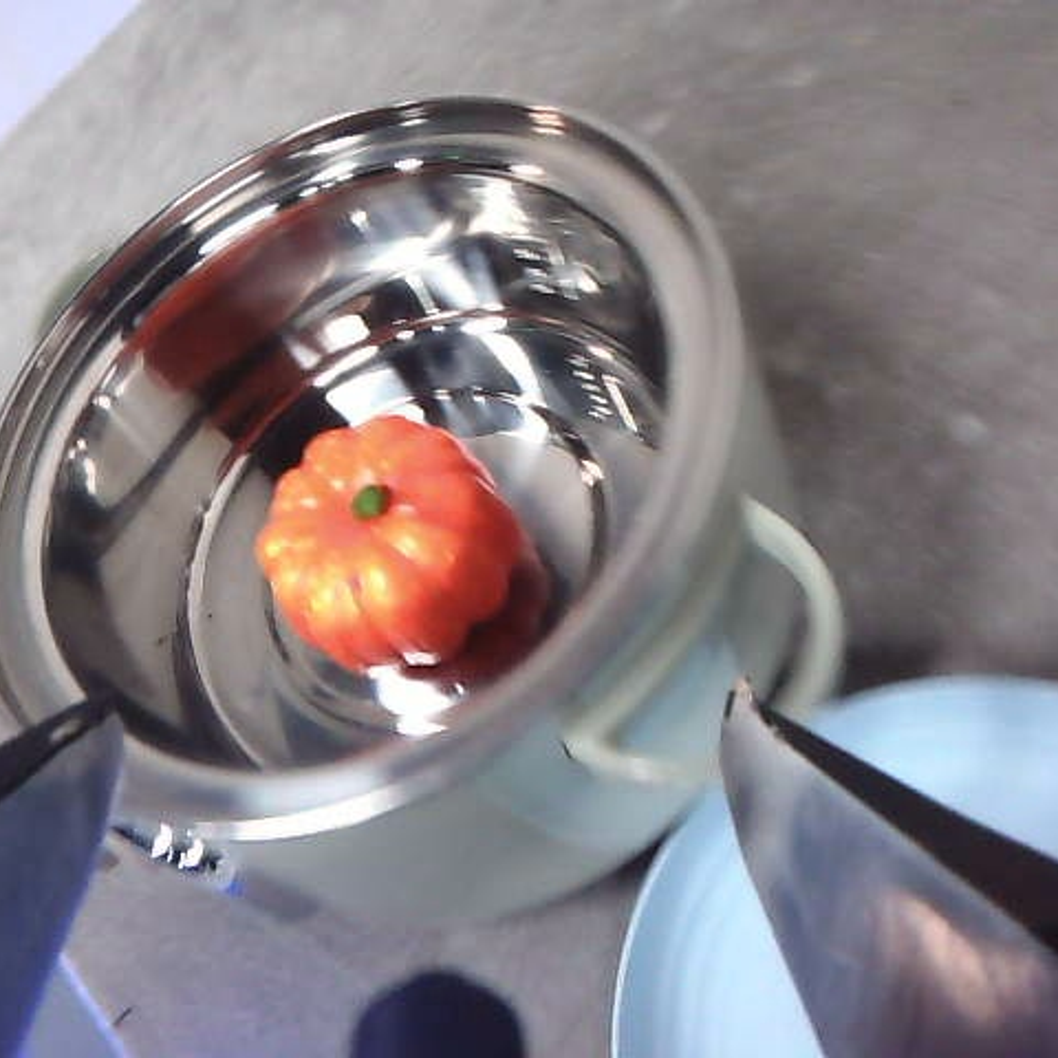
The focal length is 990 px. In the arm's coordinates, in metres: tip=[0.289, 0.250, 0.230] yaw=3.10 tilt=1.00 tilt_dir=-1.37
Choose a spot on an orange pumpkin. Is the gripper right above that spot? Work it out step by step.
Orange pumpkin: pixel (384, 541)
Going straight down, the gripper lands at: (648, 976)
Error right in the image ≈ -0.050 m
Error up in the image ≈ 0.104 m
Image right, in the arm's axes = (cos(yaw), sin(yaw)) = (cos(3.10), sin(3.10)) = (-0.999, 0.042)
Image up, in the arm's axes = (-sin(yaw), cos(yaw)) = (-0.042, -0.999)
Move = error right × image right + error up × image up = -0.050 × (-0.999, 0.042) + 0.104 × (-0.042, -0.999) = (0.046, -0.106) m
Target = tip + move = (0.289, 0.250) + (0.046, -0.106) = (0.335, 0.144) m
Length of the move = √(0.046² + (-0.106)²) = 0.116 m
Lined up (within 0.02 m)? 0.116 ≥ 0.02, so no
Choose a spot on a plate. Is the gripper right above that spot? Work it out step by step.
Plate: pixel (717, 953)
Going straight down, the gripper lands at: (648, 976)
Error right in the image ≈ 0.019 m
Error up in the image ≈ 0.008 m
Image right, in the arm's axes = (cos(yaw), sin(yaw)) = (cos(3.10), sin(3.10)) = (-0.999, 0.042)
Image up, in the arm's axes = (-sin(yaw), cos(yaw)) = (-0.042, -0.999)
Move = error right × image right + error up × image up = 0.019 × (-0.999, 0.042) + 0.008 × (-0.042, -0.999) = (-0.019, -0.007) m
Target = tip + move = (0.289, 0.250) + (-0.019, -0.007) = (0.270, 0.243) m
Length of the move = √((-0.019)² + (-0.007)²) = 0.02025 m
Lined up (within 0.02 m)? 0.02025 ≥ 0.02, so no
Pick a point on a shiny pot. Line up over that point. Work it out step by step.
Shiny pot: pixel (208, 338)
Going straight down, the gripper lands at: (648, 976)
Error right in the image ≈ -0.123 m
Error up in the image ≈ 0.206 m
Image right, in the arm's axes = (cos(yaw), sin(yaw)) = (cos(3.10), sin(3.10)) = (-0.999, 0.042)
Image up, in the arm's axes = (-sin(yaw), cos(yaw)) = (-0.042, -0.999)
Move = error right × image right + error up × image up = -0.123 × (-0.999, 0.042) + 0.206 × (-0.042, -0.999) = (0.114, -0.211) m
Target = tip + move = (0.289, 0.250) + (0.114, -0.211) = (0.403, 0.039) m
Length of the move = √(0.114² + (-0.211)²) = 0.240 m
Lined up to begin with (within 0.02 m)? 0.240 ≥ 0.02, so no
